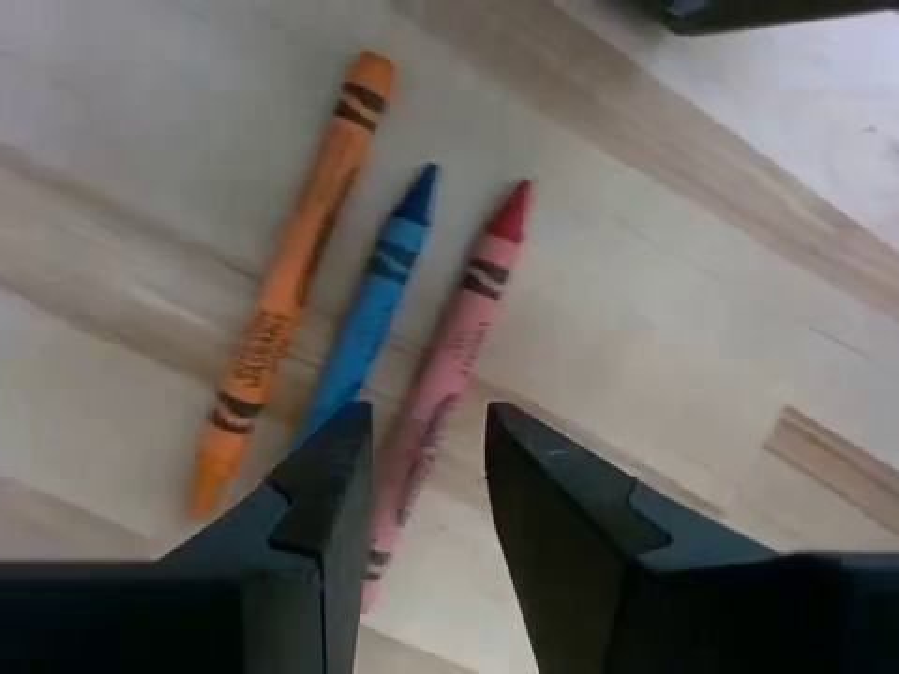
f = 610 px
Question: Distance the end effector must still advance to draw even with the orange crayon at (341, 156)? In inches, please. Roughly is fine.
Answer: 1 in.

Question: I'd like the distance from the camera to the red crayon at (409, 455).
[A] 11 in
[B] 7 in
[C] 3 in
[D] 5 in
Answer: [D]

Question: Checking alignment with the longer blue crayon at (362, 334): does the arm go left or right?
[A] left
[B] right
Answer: [A]

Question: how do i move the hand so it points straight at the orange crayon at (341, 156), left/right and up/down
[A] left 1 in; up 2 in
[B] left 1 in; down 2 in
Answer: [A]

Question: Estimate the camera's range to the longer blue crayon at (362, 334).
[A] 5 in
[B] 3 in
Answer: [A]

